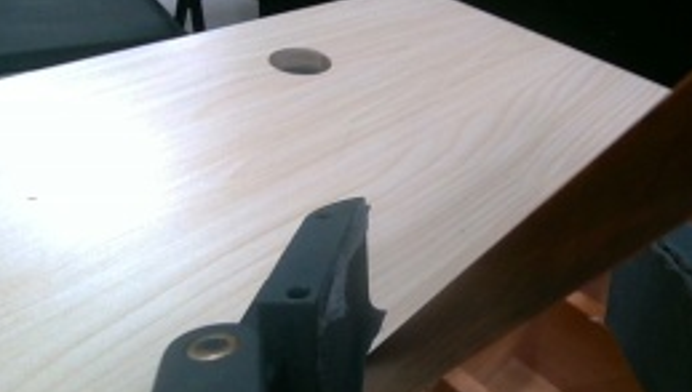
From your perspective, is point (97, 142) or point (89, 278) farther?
point (97, 142)

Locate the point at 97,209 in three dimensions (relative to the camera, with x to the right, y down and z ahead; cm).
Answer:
(-12.6, 0.7, 32.0)

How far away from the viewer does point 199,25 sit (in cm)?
108.9

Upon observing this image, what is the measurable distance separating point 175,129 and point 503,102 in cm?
24.6

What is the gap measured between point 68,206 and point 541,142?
0.987 feet

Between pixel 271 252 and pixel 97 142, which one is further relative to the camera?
pixel 97 142

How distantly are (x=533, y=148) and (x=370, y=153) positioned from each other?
120mm

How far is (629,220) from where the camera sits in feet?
0.169

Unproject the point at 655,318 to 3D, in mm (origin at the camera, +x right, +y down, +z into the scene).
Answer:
(44, 18, 77)

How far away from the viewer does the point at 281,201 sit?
336 mm

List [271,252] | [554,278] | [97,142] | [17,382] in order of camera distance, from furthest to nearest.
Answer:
[97,142]
[271,252]
[17,382]
[554,278]

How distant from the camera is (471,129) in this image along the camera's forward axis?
41.6cm

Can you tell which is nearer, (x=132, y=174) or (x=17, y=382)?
(x=17, y=382)

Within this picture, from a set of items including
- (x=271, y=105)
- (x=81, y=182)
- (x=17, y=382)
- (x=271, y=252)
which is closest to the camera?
(x=17, y=382)

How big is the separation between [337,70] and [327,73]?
0.034 ft

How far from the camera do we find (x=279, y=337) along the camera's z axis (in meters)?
0.074

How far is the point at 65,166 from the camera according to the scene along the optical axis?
34.6cm

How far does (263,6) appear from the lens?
4.979ft

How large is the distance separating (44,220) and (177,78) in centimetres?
16.2

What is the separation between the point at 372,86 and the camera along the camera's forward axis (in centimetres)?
45.8

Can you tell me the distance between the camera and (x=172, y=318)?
26.6cm

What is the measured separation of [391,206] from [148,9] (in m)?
0.885

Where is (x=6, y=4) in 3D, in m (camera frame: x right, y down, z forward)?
(-0.539, -0.310, 1.029)
